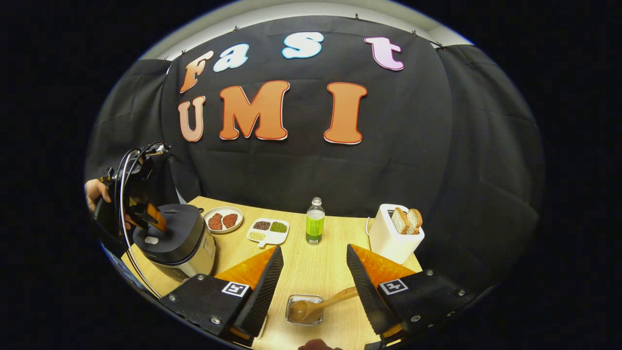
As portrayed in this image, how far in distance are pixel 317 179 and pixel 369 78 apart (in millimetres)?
594

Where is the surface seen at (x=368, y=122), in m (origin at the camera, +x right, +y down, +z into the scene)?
(0.242, -0.274, 0.608)

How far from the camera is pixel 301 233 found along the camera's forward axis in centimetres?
60.7

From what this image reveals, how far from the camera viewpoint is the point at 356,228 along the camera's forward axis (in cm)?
63.6

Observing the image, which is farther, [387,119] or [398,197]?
[398,197]

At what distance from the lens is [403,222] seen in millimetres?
376

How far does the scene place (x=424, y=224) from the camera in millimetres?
705

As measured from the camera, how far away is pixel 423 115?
1.811 ft

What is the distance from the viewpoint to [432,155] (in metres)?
0.61

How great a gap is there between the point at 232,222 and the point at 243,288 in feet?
2.16

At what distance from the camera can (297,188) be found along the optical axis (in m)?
0.76

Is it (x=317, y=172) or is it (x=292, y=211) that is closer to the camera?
(x=317, y=172)

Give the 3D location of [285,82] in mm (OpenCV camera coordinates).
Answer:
(-123, -482, 566)

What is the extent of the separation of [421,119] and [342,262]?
0.77m

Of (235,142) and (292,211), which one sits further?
(292,211)

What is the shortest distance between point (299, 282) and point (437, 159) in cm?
85.8

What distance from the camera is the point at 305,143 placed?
0.67 meters

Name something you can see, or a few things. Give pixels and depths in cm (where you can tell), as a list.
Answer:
- table (311, 267): 42.3 cm
- small clear container (304, 309)
- rice cooker (177, 240)
